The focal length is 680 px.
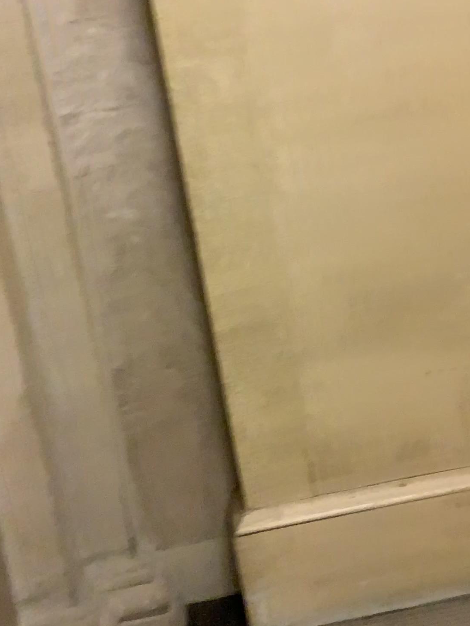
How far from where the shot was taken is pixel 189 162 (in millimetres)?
2027

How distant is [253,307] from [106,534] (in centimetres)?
93

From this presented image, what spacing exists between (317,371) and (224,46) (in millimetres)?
1035

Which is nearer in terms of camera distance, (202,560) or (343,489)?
(343,489)

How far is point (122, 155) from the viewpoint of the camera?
2.25m

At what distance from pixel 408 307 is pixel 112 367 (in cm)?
101

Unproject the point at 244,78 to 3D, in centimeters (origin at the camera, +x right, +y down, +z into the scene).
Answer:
(3, -70, 201)

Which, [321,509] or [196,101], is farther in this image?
[321,509]

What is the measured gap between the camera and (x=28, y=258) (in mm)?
2112

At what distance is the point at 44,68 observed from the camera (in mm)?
2176

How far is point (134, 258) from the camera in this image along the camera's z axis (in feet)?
7.57

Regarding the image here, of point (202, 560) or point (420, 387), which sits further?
point (202, 560)

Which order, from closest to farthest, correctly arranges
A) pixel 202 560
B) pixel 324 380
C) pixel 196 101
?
pixel 196 101 → pixel 324 380 → pixel 202 560

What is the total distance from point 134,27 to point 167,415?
51.7 inches

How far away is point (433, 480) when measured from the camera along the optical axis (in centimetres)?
225

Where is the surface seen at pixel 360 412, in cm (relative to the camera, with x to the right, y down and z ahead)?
(40, 32, 221)

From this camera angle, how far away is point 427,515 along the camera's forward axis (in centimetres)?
223

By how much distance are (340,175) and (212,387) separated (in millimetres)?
803

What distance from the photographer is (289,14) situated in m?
1.99

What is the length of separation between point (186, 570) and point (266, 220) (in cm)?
129

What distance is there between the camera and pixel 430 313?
2.18 m

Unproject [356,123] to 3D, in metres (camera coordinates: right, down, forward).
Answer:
(0.37, -0.58, 2.06)

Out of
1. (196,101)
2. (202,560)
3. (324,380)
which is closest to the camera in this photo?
(196,101)
